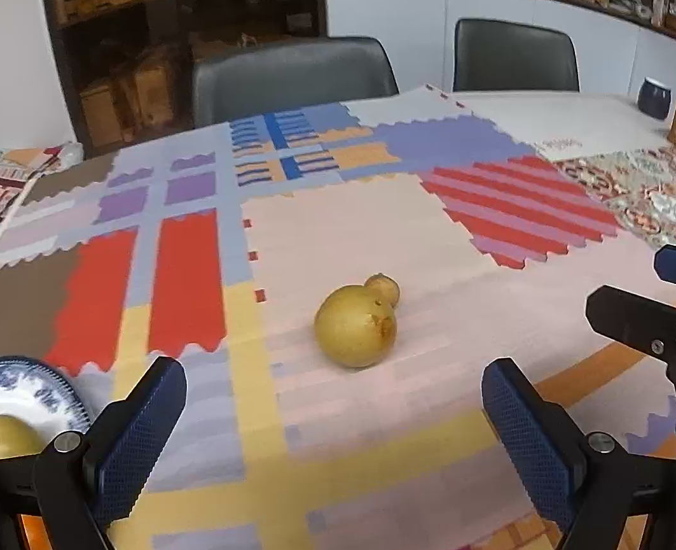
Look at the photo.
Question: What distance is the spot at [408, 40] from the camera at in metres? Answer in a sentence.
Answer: The z-distance from the camera to the spot at [408, 40] is 1.033 m.

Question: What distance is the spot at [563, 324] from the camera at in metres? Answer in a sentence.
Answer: The z-distance from the camera to the spot at [563, 324] is 0.255 m.

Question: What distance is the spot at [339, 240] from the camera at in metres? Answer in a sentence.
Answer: The z-distance from the camera to the spot at [339, 240] is 0.339 m.

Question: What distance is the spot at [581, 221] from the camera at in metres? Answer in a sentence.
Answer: The z-distance from the camera to the spot at [581, 221] is 0.350 m.

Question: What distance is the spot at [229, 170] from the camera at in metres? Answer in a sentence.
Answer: The z-distance from the camera to the spot at [229, 170] is 0.445 m.

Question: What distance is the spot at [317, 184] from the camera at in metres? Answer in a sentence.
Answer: The z-distance from the camera to the spot at [317, 184] is 0.412 m.

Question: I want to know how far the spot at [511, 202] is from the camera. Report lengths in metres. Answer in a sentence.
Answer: The spot at [511, 202] lies at roughly 0.376 m from the camera.

